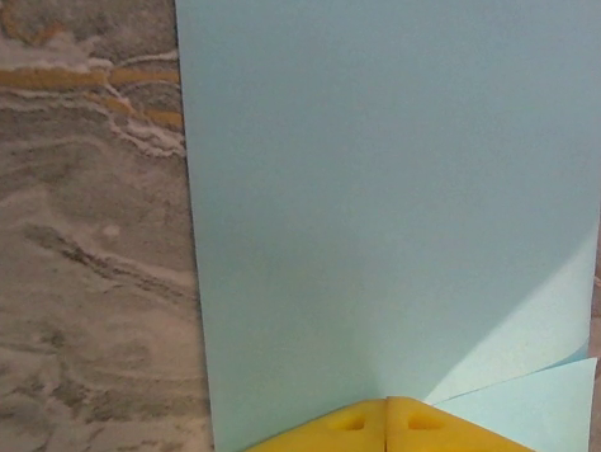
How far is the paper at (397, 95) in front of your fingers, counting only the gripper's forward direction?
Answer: 24 mm.
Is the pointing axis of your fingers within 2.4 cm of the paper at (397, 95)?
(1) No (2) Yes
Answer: (1) No
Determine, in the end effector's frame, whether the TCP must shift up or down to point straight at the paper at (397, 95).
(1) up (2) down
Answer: (1) up
